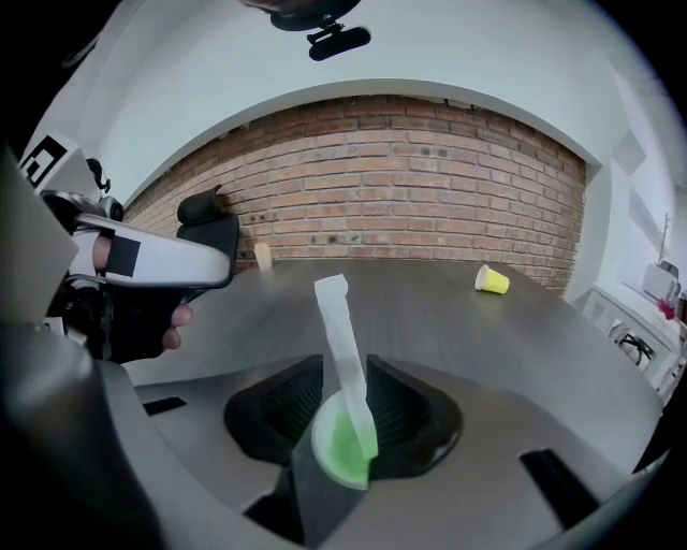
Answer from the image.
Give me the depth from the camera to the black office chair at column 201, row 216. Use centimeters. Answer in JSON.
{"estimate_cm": 59.8}
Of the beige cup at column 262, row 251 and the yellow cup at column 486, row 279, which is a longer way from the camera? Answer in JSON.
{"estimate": "beige cup"}
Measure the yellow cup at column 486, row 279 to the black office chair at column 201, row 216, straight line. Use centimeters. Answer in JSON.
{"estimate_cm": 111.8}
